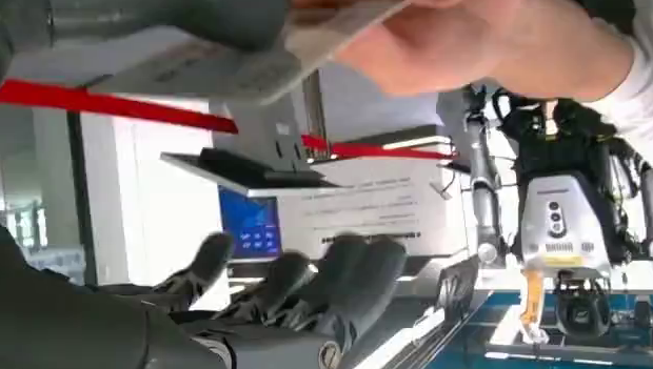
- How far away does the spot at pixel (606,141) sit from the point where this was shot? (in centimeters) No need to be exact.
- 173 centimeters
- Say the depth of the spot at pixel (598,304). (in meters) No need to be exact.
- 1.81 meters
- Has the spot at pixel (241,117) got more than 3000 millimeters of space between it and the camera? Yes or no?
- No
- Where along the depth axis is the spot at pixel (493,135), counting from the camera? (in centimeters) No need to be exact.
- 196 centimeters
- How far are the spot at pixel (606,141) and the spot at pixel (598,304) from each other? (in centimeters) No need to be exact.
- 63 centimeters
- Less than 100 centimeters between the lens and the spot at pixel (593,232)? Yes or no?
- No
